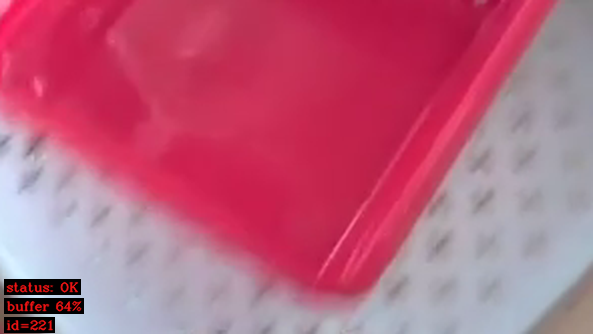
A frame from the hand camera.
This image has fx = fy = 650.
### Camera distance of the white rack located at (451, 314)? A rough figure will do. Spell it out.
Sixteen centimetres.

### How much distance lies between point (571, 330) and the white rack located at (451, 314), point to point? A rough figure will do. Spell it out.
Sixteen centimetres.

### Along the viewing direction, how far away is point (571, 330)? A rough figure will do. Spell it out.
Twenty-nine centimetres.

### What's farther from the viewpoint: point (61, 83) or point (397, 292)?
Point (61, 83).

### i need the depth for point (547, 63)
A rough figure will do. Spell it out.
Eighteen centimetres.

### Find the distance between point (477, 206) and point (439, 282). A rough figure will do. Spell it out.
Two centimetres.

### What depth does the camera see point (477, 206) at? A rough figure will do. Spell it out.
Seventeen centimetres.

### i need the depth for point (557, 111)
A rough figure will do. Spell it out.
Eighteen centimetres.

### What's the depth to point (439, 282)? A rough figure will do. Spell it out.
Sixteen centimetres.

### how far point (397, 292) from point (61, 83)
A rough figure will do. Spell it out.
Twelve centimetres.

